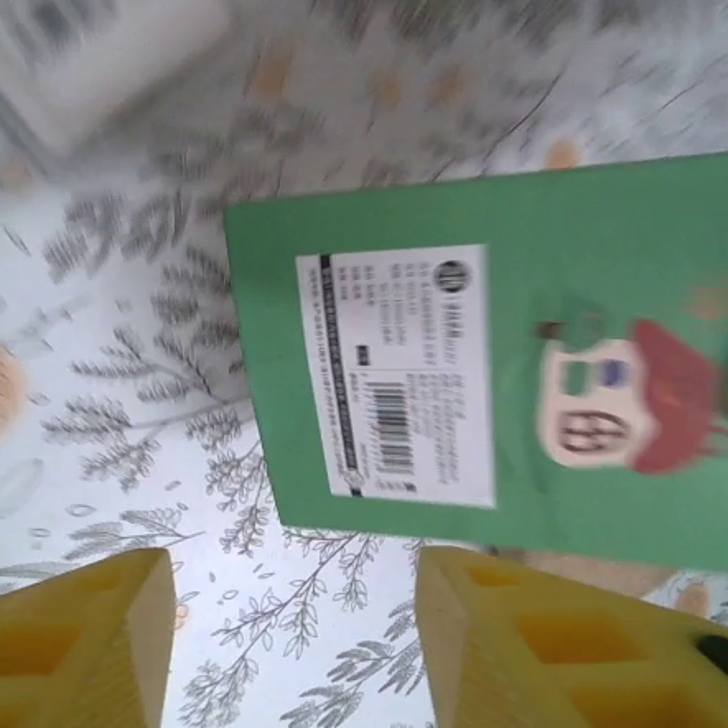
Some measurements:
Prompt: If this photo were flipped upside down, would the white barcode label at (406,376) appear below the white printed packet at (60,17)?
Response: No.

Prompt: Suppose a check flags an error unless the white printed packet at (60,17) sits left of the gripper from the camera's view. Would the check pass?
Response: Yes.

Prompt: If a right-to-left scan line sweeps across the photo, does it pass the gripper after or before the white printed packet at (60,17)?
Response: Before.

